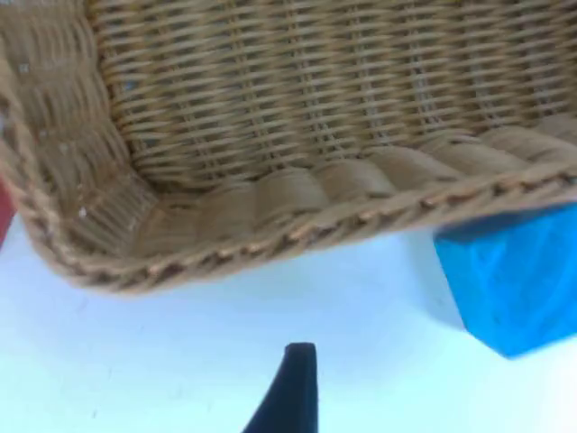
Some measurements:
What's the z-distance of the white table @ (181, 362) from the camera, in inches?
Approx. 10.4 inches.

Tell me how far it is between the blue cube @ (514, 280) and the white table @ (181, 362). In inches, please.
Approx. 6.0 inches.

Say the depth of the blue cube @ (514, 280). In inches, please.
Approx. 8.3 inches.

How far are pixel (547, 409) and pixel (389, 326) from each other, in inches?
Approx. 3.3 inches.

Need to know if pixel (263, 170) is further from the camera than pixel (522, 203). Answer yes or no.
Yes.

Please tell me the depth of pixel (85, 23) as seen from the camera. In inches, please.
Approx. 9.2 inches.

